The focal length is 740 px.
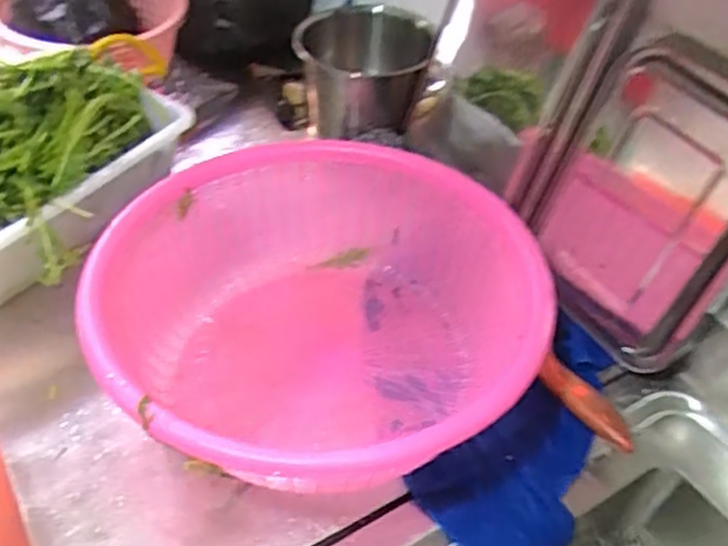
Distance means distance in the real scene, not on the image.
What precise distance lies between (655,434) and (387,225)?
319mm

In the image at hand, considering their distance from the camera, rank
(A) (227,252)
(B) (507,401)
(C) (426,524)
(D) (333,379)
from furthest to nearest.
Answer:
(A) (227,252)
(D) (333,379)
(C) (426,524)
(B) (507,401)

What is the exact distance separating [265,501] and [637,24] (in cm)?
53.0

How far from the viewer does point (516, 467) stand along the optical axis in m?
0.612

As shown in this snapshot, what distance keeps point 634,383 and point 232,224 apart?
424mm

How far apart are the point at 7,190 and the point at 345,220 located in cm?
33.1

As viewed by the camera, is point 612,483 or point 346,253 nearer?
point 612,483

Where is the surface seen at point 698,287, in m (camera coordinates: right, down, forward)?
(0.290, 0.013, 0.640)

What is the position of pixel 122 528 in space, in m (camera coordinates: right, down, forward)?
(-0.184, 0.194, 0.560)

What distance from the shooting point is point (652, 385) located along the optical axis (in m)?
0.703

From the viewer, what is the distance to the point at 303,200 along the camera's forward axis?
76.6cm

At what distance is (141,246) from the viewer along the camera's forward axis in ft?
2.103

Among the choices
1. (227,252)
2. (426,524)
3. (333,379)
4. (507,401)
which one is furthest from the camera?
(227,252)

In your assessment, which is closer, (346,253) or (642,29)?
(642,29)

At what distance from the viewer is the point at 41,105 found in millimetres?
763

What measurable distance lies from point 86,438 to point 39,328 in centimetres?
16.5

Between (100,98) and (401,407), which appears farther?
(100,98)

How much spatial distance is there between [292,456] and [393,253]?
338 mm

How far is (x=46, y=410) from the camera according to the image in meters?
0.637

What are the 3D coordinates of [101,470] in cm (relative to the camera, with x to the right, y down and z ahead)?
(-21.3, 16.0, 59.7)

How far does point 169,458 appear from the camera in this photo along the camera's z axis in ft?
1.978

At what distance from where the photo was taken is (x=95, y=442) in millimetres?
611

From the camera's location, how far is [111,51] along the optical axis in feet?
2.958
